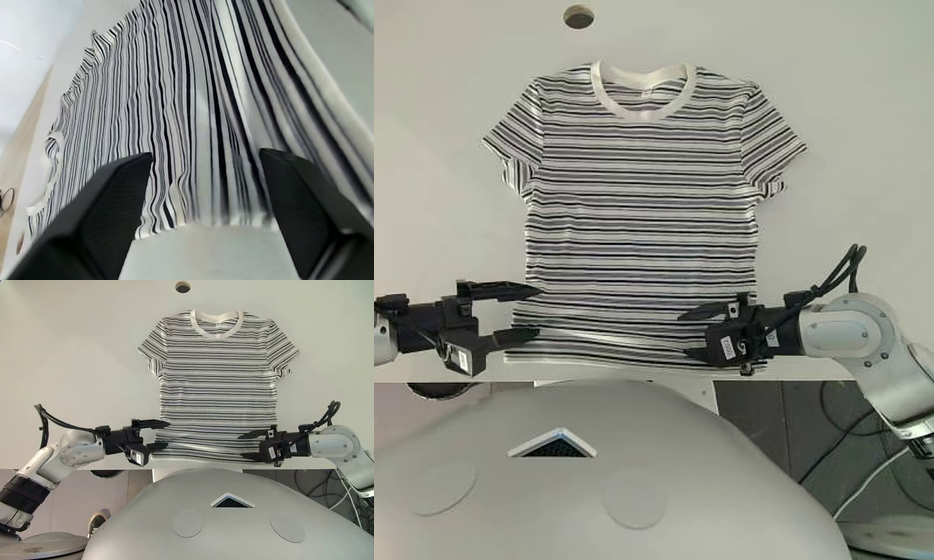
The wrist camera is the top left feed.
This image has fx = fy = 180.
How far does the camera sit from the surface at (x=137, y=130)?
The camera is 17.9 centimeters from the surface at (x=137, y=130).
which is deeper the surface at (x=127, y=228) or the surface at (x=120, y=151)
The surface at (x=120, y=151), I'd say.
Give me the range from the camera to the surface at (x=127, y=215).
The surface at (x=127, y=215) sits about 7.2 centimeters away.
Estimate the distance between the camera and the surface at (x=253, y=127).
10.3 centimeters.
